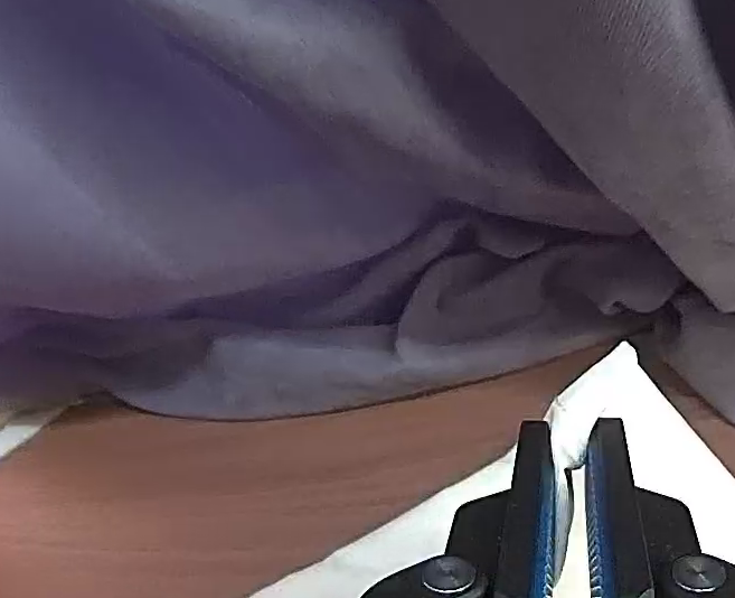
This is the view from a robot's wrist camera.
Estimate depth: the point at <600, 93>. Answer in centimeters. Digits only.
17.0

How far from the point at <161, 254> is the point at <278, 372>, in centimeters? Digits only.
9.0

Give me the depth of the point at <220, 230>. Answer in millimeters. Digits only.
334

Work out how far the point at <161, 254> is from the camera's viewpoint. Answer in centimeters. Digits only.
32.5

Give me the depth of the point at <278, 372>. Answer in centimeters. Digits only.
37.1

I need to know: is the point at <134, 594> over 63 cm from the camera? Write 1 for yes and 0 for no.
0

